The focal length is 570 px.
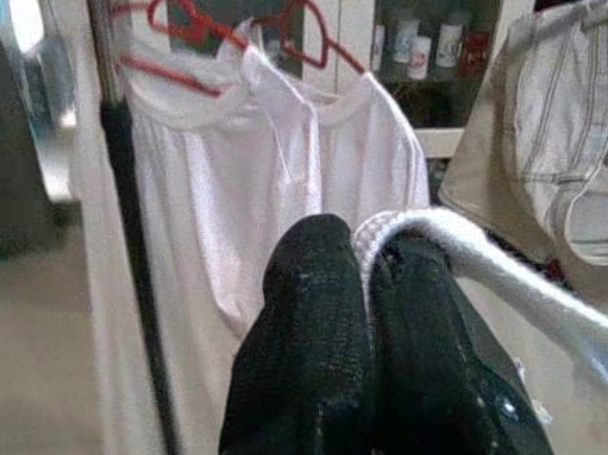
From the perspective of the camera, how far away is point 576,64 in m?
0.62

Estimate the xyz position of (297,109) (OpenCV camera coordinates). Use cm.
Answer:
(-0.6, -9.6, 45.7)

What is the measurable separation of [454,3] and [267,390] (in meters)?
1.08

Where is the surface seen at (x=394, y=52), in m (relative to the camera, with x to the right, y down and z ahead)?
(0.168, -0.324, 1.035)

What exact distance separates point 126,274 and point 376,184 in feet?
1.09

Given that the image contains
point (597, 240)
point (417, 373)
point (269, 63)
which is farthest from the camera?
point (597, 240)

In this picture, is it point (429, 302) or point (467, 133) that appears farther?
point (467, 133)

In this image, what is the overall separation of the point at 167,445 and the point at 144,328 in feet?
0.72

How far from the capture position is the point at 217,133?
522mm

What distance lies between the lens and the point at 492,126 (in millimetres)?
744

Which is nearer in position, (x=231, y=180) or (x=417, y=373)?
(x=417, y=373)

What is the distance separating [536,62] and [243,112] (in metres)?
0.38

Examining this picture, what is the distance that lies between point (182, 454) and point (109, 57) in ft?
1.82

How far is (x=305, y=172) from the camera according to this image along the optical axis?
1.538 ft

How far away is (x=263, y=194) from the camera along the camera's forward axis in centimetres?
51.3

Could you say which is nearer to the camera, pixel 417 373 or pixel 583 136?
pixel 417 373

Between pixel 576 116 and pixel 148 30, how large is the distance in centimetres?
46.3

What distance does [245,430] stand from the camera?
6.3cm

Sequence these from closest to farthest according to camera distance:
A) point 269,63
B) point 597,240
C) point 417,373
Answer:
point 417,373 < point 269,63 < point 597,240

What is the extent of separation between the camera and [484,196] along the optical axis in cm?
78.3

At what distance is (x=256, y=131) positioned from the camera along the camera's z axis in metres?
0.49

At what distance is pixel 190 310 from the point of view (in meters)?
0.63

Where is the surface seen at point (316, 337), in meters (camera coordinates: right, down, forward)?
(0.001, 0.012, 0.064)
